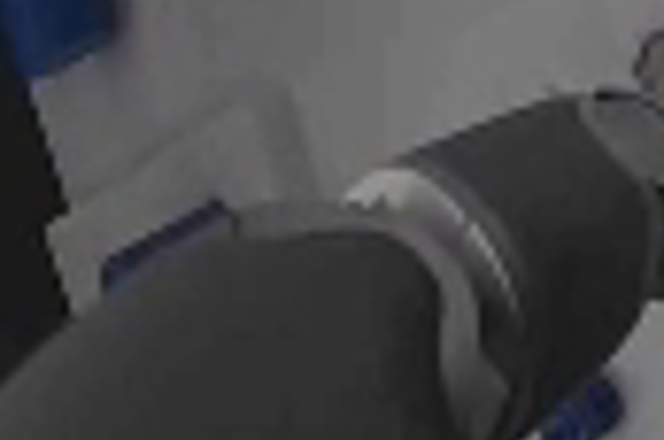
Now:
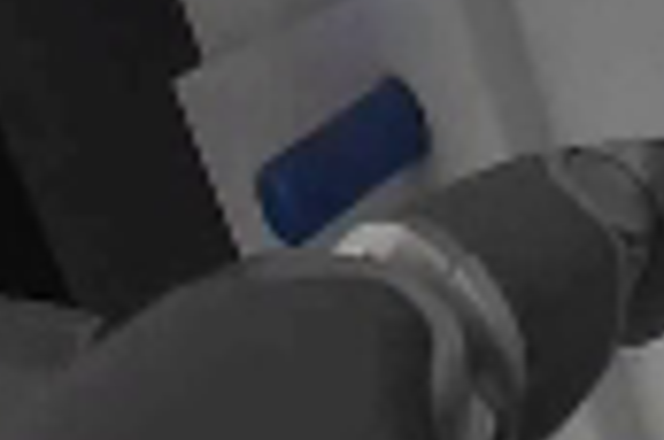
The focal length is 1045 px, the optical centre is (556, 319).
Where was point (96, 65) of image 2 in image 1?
out of view
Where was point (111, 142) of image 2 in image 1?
out of view
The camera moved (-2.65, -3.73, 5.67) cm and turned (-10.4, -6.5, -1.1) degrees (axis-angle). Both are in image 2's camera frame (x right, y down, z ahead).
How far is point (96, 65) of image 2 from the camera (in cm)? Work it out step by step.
In image 1: out of view, so can't triangulate
Estimated depth ~ 38.7 cm
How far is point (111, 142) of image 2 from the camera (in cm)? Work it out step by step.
In image 1: out of view, so can't triangulate
Estimated depth ~ 40.8 cm
